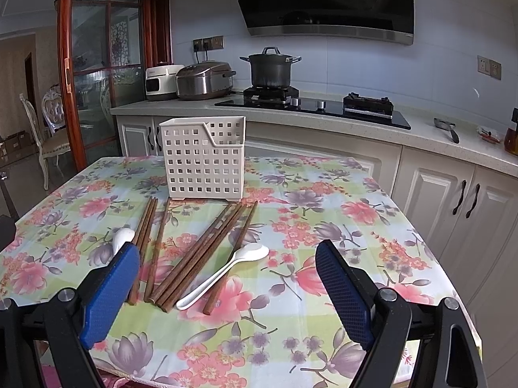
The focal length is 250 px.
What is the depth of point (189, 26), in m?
1.517
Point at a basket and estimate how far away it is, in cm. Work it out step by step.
Position in the image: (203, 148)
Edge pixels: (164, 158), (243, 158)
Apparent span = 243 − 164 = 79 px
True span ≈ 14.3 cm
Distance from the camera = focal length × true span ÷ apparent span = 250 × 14.3 ÷ 79 = 45.3 cm
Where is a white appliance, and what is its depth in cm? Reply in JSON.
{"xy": [161, 87], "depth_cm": 138.9}
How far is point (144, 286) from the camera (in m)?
0.280
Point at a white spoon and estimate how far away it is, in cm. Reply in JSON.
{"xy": [251, 252], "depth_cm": 31.0}
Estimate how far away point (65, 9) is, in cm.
96.2
